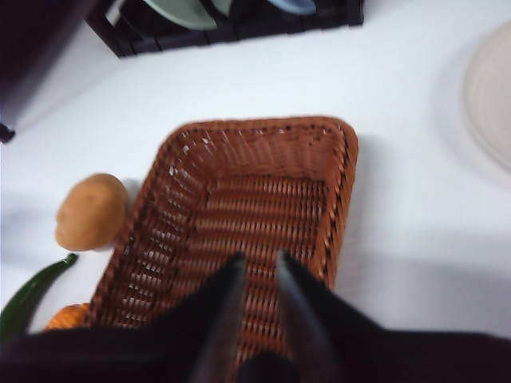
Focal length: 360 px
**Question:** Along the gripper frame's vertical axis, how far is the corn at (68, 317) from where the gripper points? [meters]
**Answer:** The up/down move of the end effector in its own frame that lines it up with the corn at (68, 317) is 0.153 meters down.

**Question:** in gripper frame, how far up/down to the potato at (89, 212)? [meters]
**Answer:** The up/down offset of the potato at (89, 212) from the tool axis, in the end effector's frame, is 0.077 meters down.

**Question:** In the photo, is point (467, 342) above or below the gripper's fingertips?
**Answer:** Point (467, 342) appears below the gripper's fingertips in the photo.

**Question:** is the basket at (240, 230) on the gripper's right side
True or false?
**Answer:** False.

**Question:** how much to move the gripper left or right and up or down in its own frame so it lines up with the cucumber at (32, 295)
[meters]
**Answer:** It's 0.251 meters to the left and 0.178 meters down in the gripper's frame.

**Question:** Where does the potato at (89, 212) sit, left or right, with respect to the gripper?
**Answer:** Left for the potato at (89, 212).

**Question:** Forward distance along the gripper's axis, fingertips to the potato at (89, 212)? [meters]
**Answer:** The potato at (89, 212): 0.220 meters.

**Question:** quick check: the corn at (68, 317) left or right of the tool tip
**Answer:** My answer: left.

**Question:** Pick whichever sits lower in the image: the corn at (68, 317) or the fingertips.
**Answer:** The corn at (68, 317) is lower in the image.

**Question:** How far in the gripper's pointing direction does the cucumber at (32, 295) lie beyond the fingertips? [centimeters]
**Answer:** Roughly 22.3 centimeters.

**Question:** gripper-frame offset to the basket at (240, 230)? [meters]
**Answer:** Measured from the fingertips in the gripper's frame, the basket at (240, 230) lies 0.021 meters to the left, 0.089 meters down and 0.202 meters forward.

